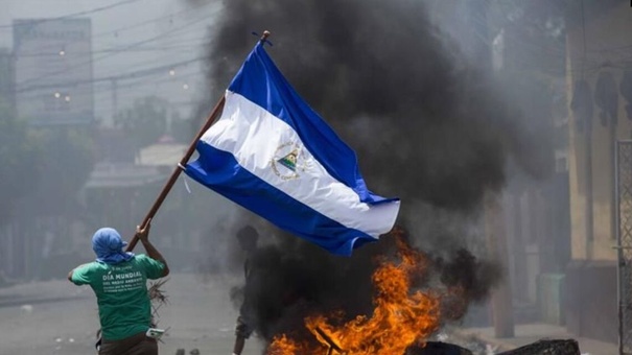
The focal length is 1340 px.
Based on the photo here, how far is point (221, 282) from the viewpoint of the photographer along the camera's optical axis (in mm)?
18797

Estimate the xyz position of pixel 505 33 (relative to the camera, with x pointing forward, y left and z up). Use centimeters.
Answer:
(2109, -299, 227)

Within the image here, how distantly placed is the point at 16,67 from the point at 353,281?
2902 cm

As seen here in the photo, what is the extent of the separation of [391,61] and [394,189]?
1.34 m

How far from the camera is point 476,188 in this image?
505 inches

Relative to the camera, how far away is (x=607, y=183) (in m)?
18.2

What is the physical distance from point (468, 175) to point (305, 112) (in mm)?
4732

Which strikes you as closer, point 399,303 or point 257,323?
point 399,303

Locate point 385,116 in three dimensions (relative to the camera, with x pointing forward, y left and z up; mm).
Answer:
(12008, -629, 549)

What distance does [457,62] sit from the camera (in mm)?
14312

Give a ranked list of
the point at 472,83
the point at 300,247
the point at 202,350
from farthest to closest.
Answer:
the point at 202,350
the point at 472,83
the point at 300,247

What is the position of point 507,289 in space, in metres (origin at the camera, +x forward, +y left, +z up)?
(17.30, -2.48, -1.45)

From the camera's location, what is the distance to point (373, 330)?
9.32 meters

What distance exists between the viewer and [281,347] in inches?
392

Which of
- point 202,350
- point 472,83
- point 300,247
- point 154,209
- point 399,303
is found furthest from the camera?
point 202,350

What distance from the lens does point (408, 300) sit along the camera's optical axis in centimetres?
983

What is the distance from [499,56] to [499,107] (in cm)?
601

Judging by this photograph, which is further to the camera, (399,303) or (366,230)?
(399,303)

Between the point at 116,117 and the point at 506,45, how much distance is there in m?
24.0

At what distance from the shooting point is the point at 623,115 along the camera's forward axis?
17.3 m

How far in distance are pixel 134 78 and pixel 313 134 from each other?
3227 cm

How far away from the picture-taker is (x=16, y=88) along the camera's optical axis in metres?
39.4

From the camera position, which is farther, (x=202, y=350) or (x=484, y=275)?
(x=202, y=350)
